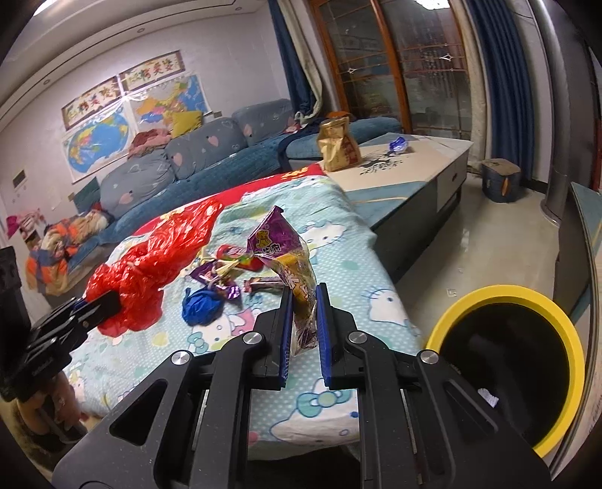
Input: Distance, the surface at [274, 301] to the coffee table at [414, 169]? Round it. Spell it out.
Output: Eighty-nine centimetres
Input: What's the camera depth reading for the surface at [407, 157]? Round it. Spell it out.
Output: One hundred two centimetres
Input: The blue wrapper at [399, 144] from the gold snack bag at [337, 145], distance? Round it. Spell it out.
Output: Thirty-six centimetres
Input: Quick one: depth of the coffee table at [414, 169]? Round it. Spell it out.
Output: Eighty-nine centimetres
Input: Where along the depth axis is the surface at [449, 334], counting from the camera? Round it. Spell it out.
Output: Twenty-four centimetres
